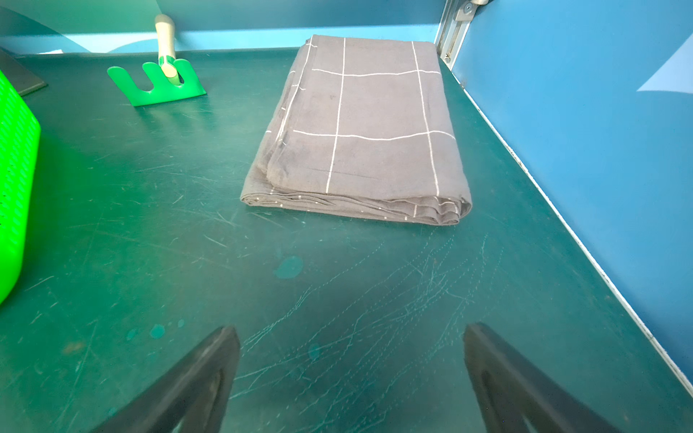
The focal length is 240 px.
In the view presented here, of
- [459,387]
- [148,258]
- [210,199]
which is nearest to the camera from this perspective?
[459,387]

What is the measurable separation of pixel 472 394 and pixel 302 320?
0.113 metres

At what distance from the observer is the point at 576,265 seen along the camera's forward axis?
20.1cm

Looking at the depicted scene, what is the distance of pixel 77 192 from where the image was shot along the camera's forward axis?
0.662 feet

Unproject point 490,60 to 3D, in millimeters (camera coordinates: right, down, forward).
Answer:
(201, -191, 334)

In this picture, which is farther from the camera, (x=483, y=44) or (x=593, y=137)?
(x=483, y=44)

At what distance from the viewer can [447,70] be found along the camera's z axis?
0.377m

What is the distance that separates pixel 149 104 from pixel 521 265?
401 mm

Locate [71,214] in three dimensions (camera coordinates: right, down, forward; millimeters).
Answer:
(-215, 4, 191)

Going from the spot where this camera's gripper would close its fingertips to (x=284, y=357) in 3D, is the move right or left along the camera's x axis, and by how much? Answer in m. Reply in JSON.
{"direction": "left", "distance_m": 0.038}

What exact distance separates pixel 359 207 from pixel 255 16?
0.990ft

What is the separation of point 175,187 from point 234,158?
0.181 feet

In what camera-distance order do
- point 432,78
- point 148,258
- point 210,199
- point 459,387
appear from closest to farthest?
point 459,387 < point 148,258 < point 210,199 < point 432,78

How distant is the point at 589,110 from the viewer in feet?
0.745

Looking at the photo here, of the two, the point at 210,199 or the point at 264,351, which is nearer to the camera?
the point at 264,351

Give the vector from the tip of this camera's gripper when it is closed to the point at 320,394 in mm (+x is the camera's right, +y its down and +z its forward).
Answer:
(-15, 50, 46)

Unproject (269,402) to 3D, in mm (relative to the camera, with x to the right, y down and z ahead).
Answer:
(-43, 103, 138)

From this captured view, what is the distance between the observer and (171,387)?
0.062 metres

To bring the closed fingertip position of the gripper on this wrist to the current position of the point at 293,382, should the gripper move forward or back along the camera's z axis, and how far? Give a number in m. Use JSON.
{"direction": "forward", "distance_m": 0.048}

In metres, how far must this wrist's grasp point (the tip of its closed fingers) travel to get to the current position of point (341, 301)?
0.077

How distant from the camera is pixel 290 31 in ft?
1.154

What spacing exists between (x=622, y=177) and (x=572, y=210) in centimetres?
4.9

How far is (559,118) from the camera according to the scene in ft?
0.835

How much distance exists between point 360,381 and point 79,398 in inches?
6.12

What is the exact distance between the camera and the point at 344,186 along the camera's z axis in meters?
0.206

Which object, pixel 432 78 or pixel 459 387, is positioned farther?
pixel 432 78

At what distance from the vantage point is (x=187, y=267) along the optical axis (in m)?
0.176
